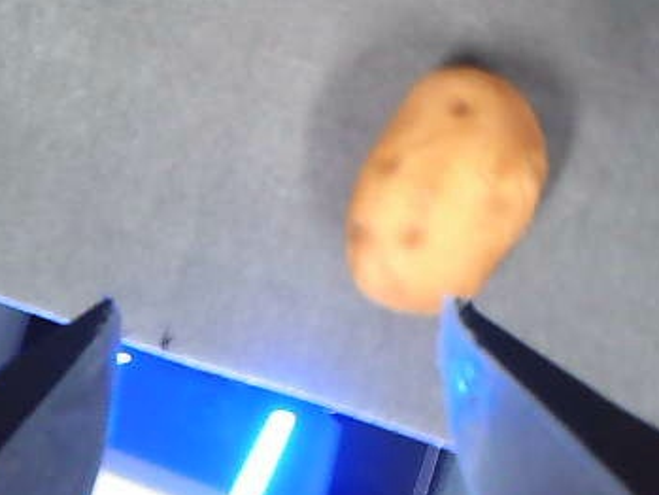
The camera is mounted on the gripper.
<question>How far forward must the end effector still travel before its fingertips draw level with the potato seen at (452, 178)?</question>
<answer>Roughly 15.4 cm.</answer>
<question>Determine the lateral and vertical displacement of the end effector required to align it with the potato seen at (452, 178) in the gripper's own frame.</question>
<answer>5.5 cm to the right, 4.1 cm down.</answer>
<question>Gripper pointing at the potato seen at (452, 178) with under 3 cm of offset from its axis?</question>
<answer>no</answer>
